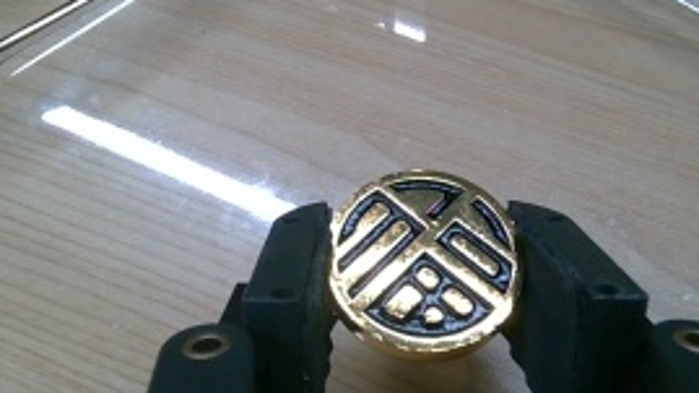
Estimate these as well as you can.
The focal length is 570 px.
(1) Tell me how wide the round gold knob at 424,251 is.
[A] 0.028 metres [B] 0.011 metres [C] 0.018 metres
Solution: [A]
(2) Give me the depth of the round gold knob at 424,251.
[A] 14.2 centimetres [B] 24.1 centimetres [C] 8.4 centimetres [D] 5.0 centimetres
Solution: [C]
